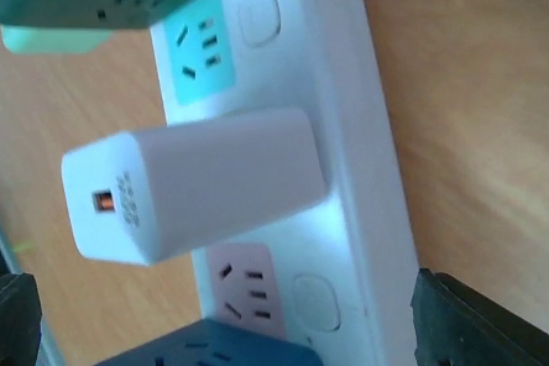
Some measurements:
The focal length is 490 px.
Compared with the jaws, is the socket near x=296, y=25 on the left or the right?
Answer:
right
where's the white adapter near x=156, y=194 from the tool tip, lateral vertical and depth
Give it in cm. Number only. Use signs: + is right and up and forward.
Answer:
-1.5, 1.5, 1.4
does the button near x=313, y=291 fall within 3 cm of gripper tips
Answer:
no
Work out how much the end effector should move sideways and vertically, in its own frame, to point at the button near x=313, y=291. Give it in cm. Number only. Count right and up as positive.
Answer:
2.5, -2.9
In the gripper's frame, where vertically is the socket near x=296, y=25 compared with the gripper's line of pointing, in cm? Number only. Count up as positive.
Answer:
3.9
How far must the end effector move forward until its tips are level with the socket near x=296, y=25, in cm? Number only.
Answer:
6.0
